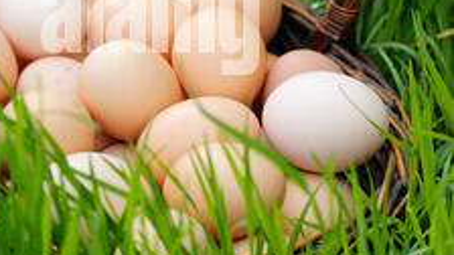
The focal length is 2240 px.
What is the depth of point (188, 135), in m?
1.018
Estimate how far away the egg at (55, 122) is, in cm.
103.7
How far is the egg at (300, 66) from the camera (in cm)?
108.6
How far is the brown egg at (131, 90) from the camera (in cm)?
104.5
